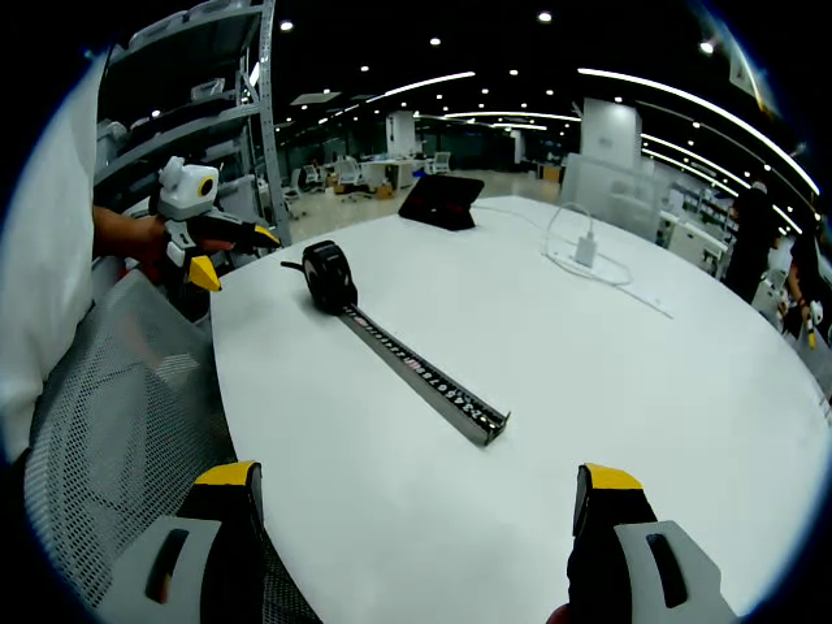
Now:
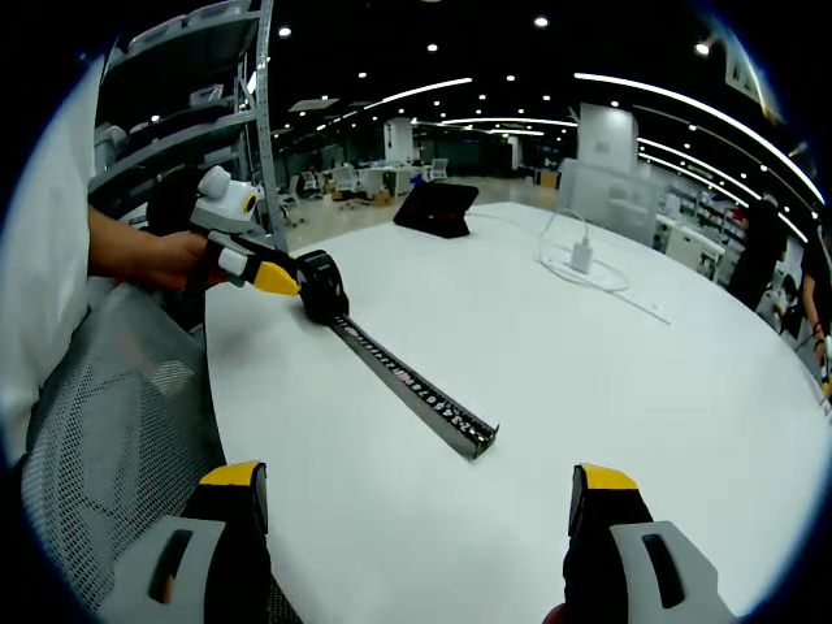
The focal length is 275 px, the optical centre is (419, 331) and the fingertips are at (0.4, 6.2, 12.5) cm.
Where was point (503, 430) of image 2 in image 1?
[513, 418]
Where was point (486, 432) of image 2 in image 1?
[497, 420]
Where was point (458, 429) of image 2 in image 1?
[469, 417]
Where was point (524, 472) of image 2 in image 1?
[532, 460]
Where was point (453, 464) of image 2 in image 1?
[462, 453]
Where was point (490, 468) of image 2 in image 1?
[500, 456]
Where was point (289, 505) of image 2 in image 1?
[296, 496]
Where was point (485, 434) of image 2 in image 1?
[496, 422]
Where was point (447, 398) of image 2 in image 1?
[458, 386]
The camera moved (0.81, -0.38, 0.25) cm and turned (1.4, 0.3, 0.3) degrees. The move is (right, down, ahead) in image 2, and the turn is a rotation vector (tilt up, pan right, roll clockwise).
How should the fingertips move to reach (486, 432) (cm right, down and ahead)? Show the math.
Match in image 1: (497, 420)
Lens distortion: small
Corrected for the turn = (497, 420) rotated by (-1.4, -0.3, -0.3) degrees = (497, 427)
Shift in x = 497 - 486 = 11 px
Pixels from centre = 497 - 419 = 78 px
Depth = (focal length × move right - pixels from centre × move ahead) / shift = (275 × 0.81 - 78 × 0.25) / 11 = (222.75 - 19.5) / 11 = 203.25 / 11 = 18.5 cm
Right of the camera ≈ 4.9 cm
Down from the camera ≈ 7.3 cm
Offset = (right, down, depth) - fingertips = (4.9, 7.3, 18.5) - (0.4, 6.2, 12.5) = (4.5, 1.1, 6.0) cm
Between the fingers? no
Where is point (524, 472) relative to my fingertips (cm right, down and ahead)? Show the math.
Match in image 1: (532, 460)
Lens distortion: too large to triangulate
Depth ≈ 17.8 cm
Right of the camera ≈ 8.0 cm
Down from the camera ≈ 10.7 cm
Offset = (right, down, depth) - fingertips = (8.0, 10.7, 17.8) - (0.4, 6.2, 12.5) = (7.6, 4.5, 5.3) cm
Between the fingers? no
